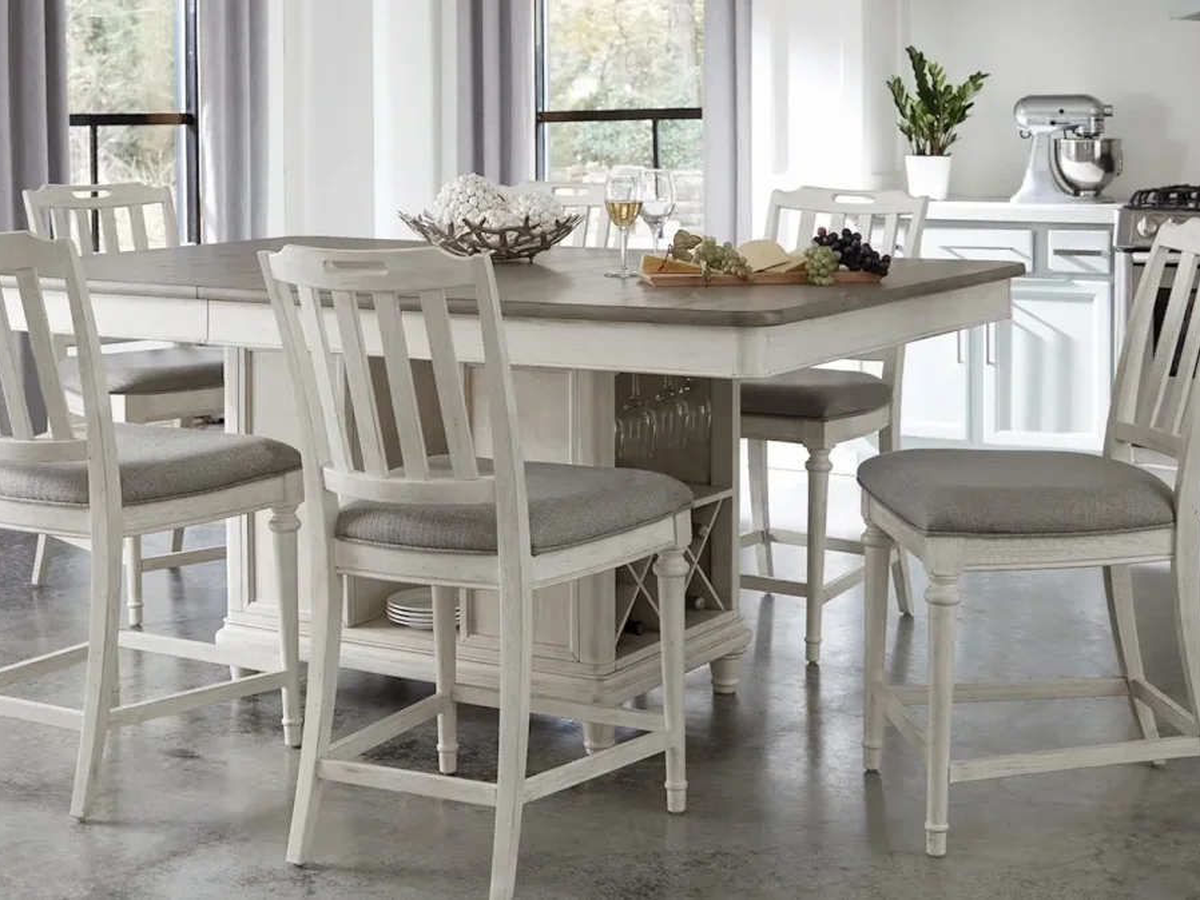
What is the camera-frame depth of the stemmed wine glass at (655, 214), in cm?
340.0
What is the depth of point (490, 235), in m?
3.713
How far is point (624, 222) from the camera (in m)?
3.410
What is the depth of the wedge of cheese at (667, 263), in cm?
335.2
